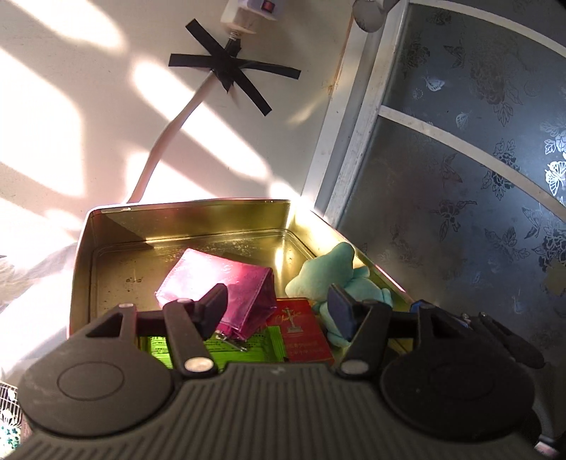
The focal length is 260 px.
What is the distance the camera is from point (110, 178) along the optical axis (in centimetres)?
30.4

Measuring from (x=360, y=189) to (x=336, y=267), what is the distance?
0.321 m

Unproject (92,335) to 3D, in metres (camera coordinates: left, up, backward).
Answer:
(0.062, -0.036, -0.068)

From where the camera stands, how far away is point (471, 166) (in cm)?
35.6

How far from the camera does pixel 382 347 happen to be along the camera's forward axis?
0.219ft

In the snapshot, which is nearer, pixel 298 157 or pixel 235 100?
pixel 235 100

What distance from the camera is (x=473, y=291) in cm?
38.3

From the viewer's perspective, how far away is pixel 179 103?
0.314 meters

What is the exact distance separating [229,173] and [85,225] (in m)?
0.258

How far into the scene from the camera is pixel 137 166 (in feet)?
1.057

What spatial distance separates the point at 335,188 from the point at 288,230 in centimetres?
20.6

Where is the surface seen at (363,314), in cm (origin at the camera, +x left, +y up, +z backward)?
(-3.6, -3.6, -10.1)

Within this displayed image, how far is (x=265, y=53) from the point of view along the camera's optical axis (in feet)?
1.139

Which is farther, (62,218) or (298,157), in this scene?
(298,157)

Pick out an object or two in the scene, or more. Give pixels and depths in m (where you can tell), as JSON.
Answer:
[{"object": "red box", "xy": [300, 332], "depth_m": 0.238}, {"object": "taped white cable", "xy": [169, 134]}, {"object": "green packet", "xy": [233, 346], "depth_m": 0.195}, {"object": "open gold tin", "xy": [191, 216], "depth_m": 0.344}, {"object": "teal plush toy", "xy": [332, 269], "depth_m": 0.274}, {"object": "dark patterned glass door", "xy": [460, 159]}]

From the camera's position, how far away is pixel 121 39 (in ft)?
0.694

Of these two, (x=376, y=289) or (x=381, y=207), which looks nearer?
(x=376, y=289)

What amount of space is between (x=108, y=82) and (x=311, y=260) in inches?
12.71
